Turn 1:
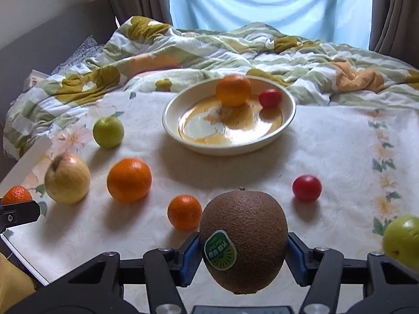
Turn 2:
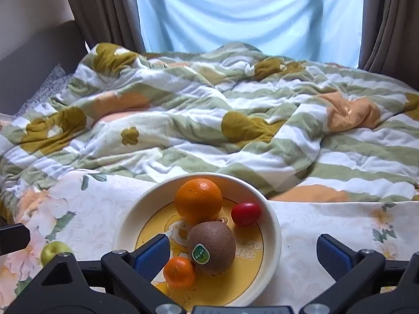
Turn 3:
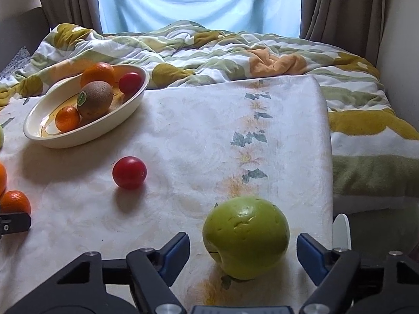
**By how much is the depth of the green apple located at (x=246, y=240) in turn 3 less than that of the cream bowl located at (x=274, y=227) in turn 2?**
15.4 cm

